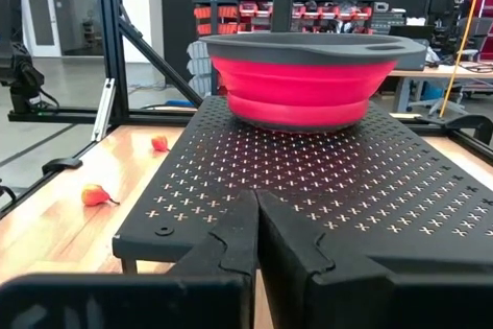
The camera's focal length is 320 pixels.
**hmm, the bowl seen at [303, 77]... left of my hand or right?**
Right

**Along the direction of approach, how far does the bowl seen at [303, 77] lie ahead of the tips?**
About 183 mm

